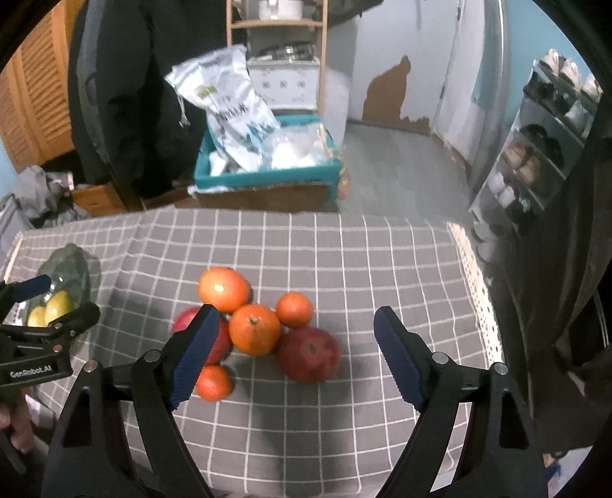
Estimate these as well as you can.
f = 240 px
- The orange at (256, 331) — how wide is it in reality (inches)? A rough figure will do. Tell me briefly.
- From the image, the width of the orange at (256, 331) is estimated at 2 in.
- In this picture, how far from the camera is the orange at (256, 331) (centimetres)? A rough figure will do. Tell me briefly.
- In camera coordinates, the orange at (256, 331) has a depth of 24 cm.
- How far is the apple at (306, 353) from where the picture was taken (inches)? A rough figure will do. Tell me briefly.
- In camera coordinates, the apple at (306, 353) has a depth of 9 in.
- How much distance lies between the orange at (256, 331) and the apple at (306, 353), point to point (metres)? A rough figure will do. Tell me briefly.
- The apple at (306, 353) lies at a distance from the orange at (256, 331) of about 0.06 m.
